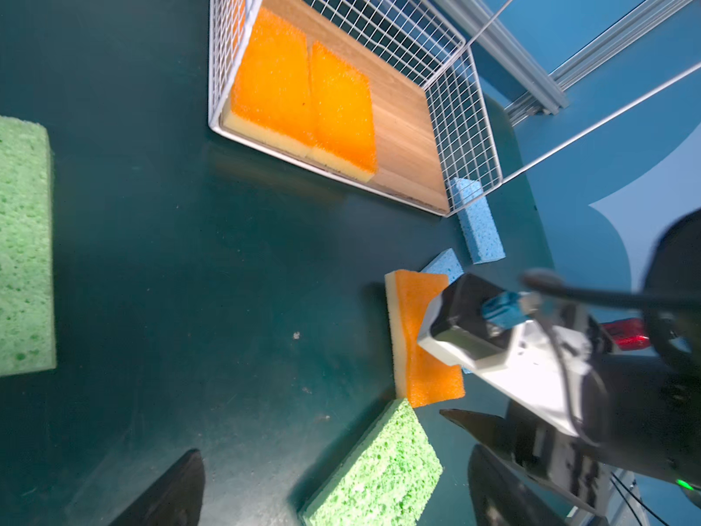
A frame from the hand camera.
Operator: To tap the orange sponge @ x=267, y=112 on the edge farthest from the gripper, which edge should the gripper aim for, left or right as seen by the camera?
Robot: left
Operator: To centre the blue sponge @ x=483, y=242 by trimming the frame, which side should I trim, left or right?
Robot: left
Operator: Of the orange sponge @ x=267, y=112 and the blue sponge @ x=483, y=242, is the blue sponge @ x=483, y=242 the one that isn't nearer the camera?
Robot: yes
Operator: Suppose we store range-from-camera for the orange sponge @ x=267, y=112 and the blue sponge @ x=483, y=242. Which gets the maximum of the two ranges, the blue sponge @ x=483, y=242 or the orange sponge @ x=267, y=112?
Robot: the blue sponge
Operator: If every pixel's x is replaced by image width minus x, does the orange sponge @ x=267, y=112 then sit to the right or left of the blue sponge @ x=483, y=242?
Robot: right
